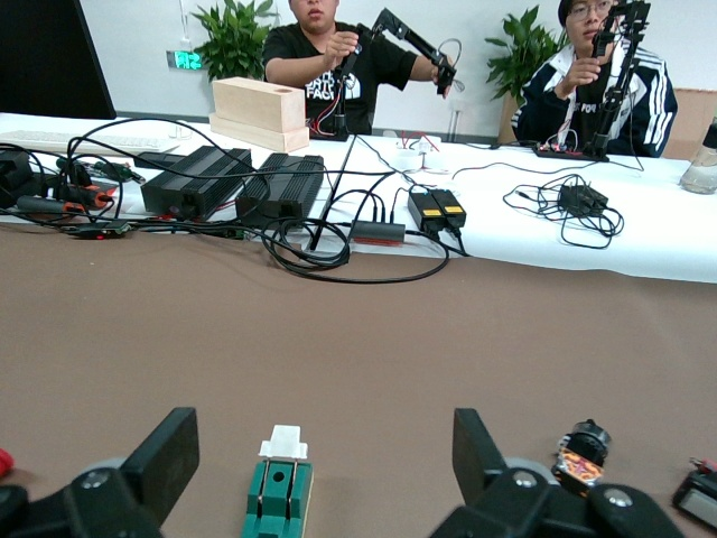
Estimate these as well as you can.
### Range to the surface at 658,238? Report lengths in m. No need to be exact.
0.83 metres.

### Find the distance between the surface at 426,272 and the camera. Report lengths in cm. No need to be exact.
67 centimetres.

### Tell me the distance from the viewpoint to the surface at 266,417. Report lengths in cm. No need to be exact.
44 centimetres.

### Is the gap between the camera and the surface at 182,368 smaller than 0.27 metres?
No.

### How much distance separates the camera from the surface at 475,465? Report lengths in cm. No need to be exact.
12 centimetres.

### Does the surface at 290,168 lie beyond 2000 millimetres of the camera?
No.

